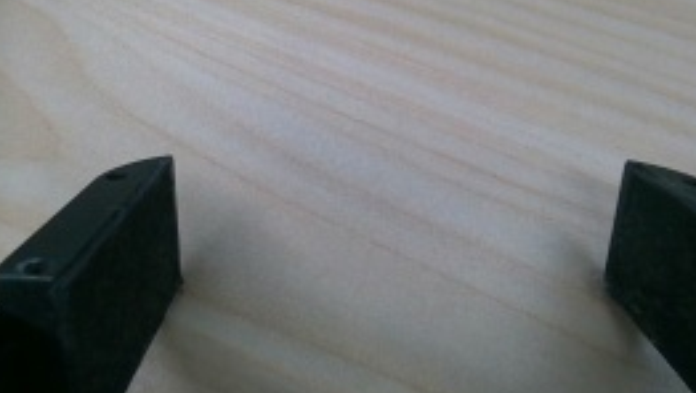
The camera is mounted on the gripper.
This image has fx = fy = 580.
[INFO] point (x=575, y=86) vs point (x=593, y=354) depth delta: 23 millimeters
